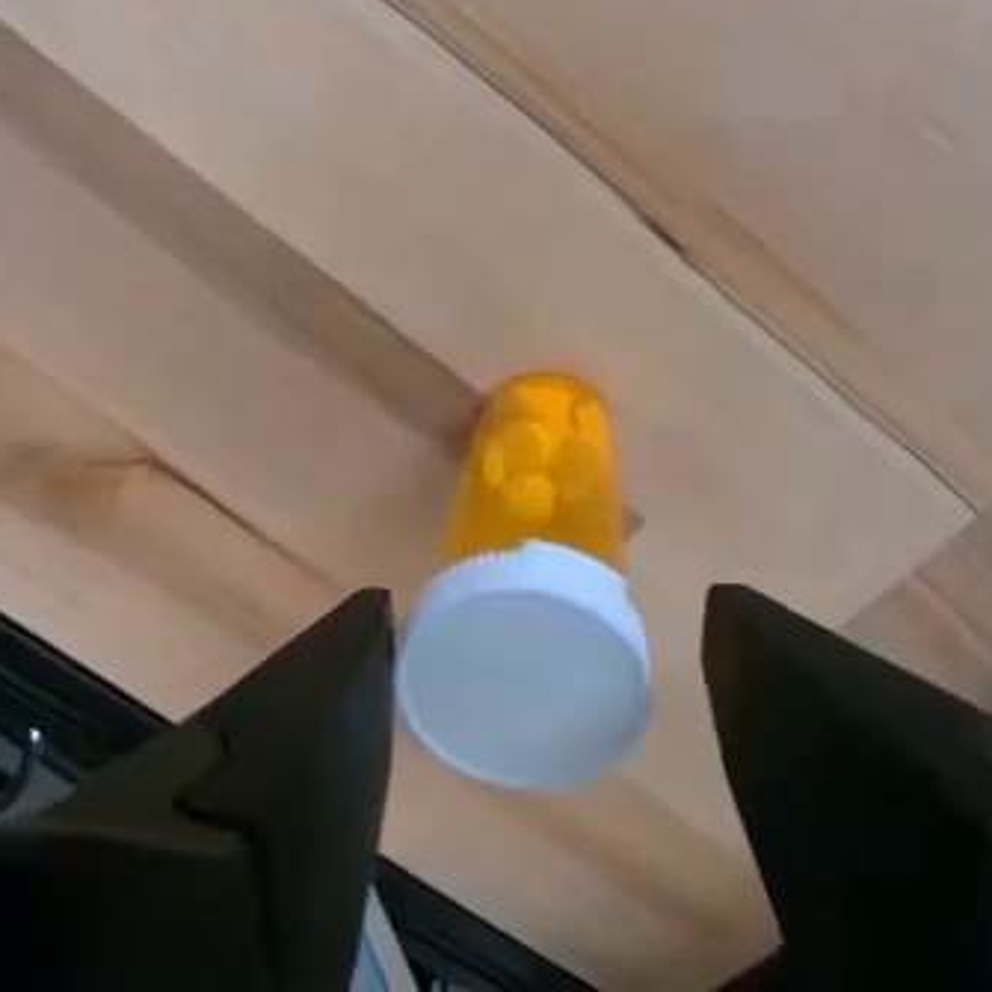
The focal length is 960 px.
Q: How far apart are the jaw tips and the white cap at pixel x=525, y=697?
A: Around 17 millimeters
